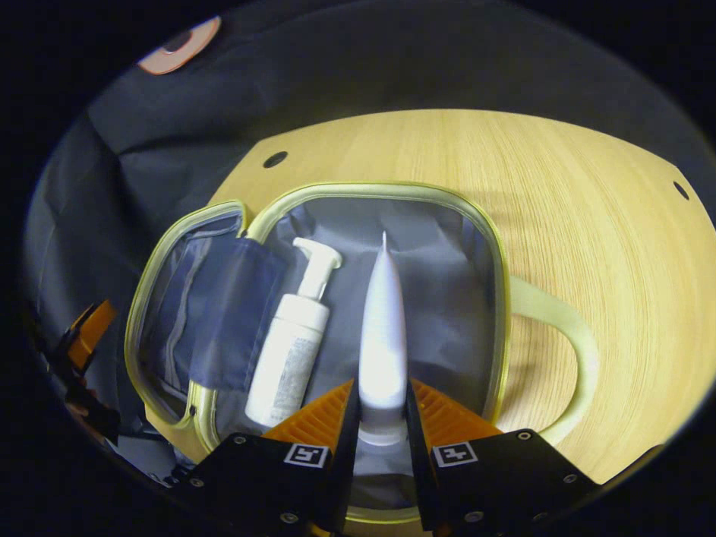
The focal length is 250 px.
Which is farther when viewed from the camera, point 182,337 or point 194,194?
point 194,194

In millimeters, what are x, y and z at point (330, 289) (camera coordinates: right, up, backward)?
(-26, -23, -228)

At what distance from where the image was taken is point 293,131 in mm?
422

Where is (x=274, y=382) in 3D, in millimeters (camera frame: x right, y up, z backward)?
(-67, -99, -164)

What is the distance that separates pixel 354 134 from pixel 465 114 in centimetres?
19.3

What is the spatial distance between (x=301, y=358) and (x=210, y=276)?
6.28 inches

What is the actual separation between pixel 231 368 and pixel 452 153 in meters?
0.367

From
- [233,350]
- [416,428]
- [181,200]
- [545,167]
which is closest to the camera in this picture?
[416,428]

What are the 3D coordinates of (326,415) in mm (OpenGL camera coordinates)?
(-16, -79, -95)

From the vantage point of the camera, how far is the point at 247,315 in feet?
0.634

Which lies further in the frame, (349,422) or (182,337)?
(182,337)

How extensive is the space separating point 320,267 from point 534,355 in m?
0.205

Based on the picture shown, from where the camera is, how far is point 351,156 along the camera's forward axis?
0.322m

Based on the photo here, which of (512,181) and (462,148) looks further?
(462,148)

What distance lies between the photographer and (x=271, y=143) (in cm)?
42.7

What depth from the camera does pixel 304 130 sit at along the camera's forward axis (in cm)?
41.0

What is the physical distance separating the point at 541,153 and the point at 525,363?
305 mm

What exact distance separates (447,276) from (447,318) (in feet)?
0.137

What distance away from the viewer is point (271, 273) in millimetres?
216

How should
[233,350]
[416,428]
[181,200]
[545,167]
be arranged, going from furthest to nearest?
[181,200], [545,167], [233,350], [416,428]

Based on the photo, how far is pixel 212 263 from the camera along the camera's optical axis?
0.254 m

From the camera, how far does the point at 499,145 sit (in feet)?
0.837

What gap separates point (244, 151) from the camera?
45.6 centimetres
